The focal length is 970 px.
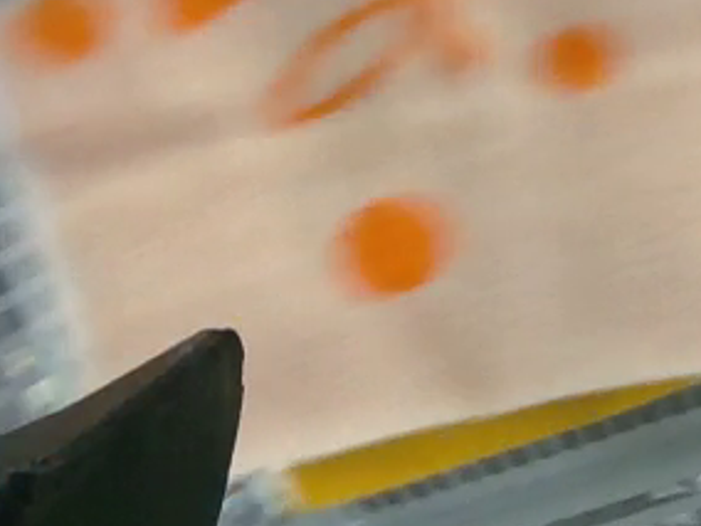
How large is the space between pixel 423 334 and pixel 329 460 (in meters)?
0.06

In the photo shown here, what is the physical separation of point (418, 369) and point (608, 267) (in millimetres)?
53

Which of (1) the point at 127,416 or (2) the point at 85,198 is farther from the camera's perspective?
(2) the point at 85,198

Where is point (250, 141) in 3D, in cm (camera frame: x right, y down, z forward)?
(-2.3, -2.8, 23.3)

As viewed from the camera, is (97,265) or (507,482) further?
(507,482)

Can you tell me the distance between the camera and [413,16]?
0.22 metres

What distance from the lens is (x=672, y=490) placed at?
0.30m

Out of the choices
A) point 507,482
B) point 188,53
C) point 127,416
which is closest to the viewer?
point 127,416

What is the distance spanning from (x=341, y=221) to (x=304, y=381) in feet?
0.13

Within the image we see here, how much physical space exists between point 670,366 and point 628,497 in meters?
0.09

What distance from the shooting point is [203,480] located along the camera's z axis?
0.14 meters

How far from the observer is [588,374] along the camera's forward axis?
23.5 cm

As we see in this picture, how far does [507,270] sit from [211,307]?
72 mm

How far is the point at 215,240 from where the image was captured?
0.782 ft

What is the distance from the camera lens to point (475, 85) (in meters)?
0.22

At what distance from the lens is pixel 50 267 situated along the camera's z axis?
24.9 cm

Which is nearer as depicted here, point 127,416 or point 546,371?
point 127,416

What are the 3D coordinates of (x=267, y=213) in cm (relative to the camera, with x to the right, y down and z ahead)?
(-1.9, -1.2, 23.6)

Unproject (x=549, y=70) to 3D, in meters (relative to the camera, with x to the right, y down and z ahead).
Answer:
(0.045, -0.044, 0.217)

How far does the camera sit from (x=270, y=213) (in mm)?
236

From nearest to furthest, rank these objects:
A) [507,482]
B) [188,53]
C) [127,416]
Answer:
[127,416], [188,53], [507,482]

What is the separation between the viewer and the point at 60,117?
0.764 ft

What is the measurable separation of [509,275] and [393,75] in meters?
0.06
